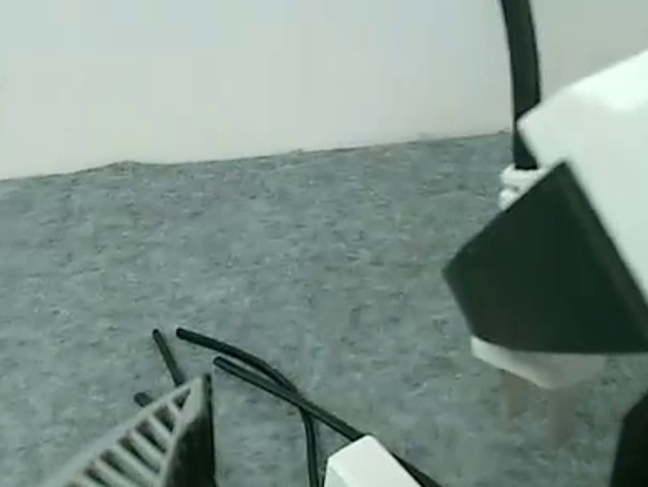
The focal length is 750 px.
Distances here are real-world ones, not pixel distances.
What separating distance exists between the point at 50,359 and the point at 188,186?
0.11 meters

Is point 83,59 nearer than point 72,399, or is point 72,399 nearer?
point 72,399

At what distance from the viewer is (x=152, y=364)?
29.2cm

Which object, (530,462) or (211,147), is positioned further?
(211,147)

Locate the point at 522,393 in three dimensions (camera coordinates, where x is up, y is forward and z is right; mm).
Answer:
(-56, 281, 74)

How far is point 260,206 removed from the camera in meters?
0.36

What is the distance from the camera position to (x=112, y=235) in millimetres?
345

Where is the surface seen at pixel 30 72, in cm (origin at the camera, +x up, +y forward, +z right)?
(9.0, 39.0, -15.4)

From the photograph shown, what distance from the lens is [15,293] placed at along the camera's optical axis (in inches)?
12.57

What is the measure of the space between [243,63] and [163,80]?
44mm

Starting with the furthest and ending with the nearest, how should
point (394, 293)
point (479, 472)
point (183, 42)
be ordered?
point (183, 42) > point (394, 293) > point (479, 472)

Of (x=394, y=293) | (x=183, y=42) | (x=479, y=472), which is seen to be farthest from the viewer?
(x=183, y=42)

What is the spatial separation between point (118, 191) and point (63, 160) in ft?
0.24

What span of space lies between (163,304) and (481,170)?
166mm

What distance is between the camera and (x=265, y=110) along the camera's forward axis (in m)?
0.41

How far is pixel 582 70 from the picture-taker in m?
0.41

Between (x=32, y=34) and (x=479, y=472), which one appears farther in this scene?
(x=32, y=34)

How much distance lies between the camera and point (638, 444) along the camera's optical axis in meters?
0.11

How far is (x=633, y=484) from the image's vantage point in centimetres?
9.8

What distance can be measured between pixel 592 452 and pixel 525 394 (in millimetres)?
30

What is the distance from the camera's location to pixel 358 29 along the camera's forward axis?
0.39 meters

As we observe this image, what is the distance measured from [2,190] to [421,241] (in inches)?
8.24

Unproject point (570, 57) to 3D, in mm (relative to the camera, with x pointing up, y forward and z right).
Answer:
(99, 409, 131)
